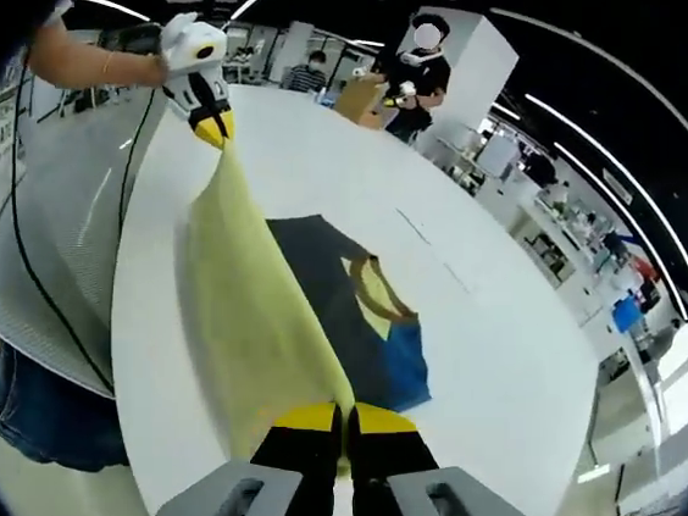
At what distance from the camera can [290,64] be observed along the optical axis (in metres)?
3.87

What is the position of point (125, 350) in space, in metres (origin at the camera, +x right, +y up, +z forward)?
(-0.224, -0.088, 0.180)

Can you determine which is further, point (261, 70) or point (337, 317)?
point (261, 70)

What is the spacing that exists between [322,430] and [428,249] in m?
0.48

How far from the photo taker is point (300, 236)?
38.9cm

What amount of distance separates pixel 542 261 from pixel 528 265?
3.67 m

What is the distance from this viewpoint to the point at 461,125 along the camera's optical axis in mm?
2324

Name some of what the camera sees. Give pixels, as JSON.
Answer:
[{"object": "black cable", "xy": [35, 278]}, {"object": "yellow cloth", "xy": [249, 322]}]

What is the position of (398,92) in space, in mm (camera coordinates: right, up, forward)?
(316, 982, 1270)

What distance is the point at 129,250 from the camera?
262mm

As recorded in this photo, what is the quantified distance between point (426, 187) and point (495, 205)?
171.2cm

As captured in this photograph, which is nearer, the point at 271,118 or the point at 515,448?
the point at 515,448

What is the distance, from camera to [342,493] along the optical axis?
16.3 centimetres

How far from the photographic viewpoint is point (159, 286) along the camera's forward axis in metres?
0.25

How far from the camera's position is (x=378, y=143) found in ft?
3.36

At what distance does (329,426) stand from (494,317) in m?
0.47

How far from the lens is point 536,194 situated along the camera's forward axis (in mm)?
1952

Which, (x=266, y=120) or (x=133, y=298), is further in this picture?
(x=266, y=120)
